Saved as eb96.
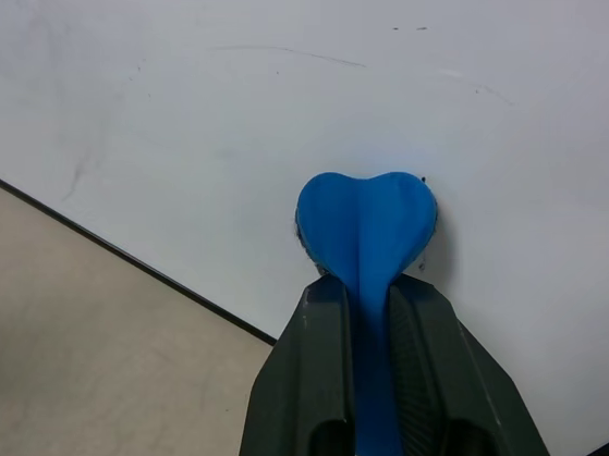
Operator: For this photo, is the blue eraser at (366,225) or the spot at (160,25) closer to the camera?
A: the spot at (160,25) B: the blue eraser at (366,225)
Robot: B
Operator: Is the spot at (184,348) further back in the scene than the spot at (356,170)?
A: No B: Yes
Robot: B
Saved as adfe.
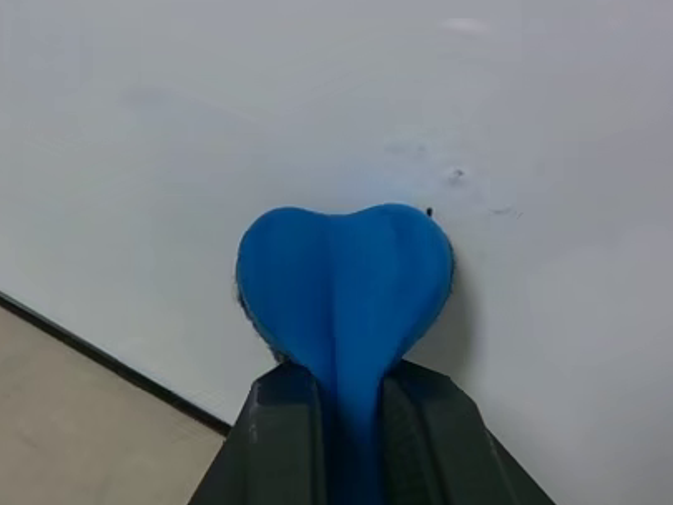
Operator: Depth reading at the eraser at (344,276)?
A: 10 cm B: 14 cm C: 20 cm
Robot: A
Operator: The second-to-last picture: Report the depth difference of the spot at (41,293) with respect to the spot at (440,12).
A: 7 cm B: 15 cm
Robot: A
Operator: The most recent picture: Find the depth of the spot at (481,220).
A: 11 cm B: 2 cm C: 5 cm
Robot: A
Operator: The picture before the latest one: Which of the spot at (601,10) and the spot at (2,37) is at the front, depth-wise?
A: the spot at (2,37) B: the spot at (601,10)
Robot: B
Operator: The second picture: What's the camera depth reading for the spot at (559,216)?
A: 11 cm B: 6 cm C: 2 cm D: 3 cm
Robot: A
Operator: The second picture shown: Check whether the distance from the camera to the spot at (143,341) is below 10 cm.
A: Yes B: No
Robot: B
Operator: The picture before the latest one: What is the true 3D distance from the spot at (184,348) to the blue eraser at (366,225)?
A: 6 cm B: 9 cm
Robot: B
